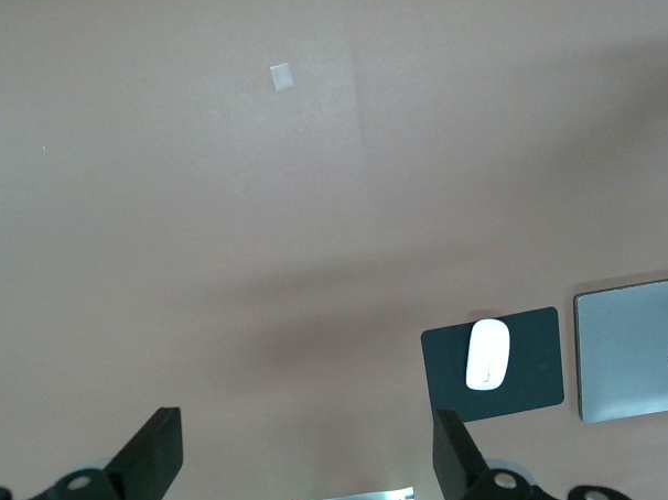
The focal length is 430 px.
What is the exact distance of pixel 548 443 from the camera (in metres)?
0.674

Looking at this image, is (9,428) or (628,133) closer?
(628,133)

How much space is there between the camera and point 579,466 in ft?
2.245

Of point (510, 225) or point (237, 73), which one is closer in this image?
point (237, 73)

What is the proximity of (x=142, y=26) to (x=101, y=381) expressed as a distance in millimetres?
498

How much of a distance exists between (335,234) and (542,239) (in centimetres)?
29.7

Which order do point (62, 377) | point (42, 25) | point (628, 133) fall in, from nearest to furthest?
1. point (42, 25)
2. point (628, 133)
3. point (62, 377)

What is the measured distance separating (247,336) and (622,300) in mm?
555

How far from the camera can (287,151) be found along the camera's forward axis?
57.4cm

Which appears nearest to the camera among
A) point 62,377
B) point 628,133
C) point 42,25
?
point 42,25

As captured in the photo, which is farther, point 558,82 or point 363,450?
point 363,450

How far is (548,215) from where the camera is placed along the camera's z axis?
1.976 feet

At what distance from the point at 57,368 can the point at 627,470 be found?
0.912 m

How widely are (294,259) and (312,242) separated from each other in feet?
0.113

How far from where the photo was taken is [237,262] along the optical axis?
23.66 inches

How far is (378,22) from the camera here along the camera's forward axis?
1.793 ft

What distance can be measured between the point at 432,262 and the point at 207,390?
384mm

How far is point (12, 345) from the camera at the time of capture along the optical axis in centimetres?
61.5

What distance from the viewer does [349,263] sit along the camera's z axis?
607mm

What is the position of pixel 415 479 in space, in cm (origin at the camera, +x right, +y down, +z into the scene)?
(13.1, 37.2, 68.0)

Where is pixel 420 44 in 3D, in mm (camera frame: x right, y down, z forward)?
(112, -266, 553)

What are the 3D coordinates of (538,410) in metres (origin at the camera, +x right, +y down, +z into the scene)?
(0.321, 0.252, 0.661)

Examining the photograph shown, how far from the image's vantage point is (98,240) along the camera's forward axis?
58.9cm
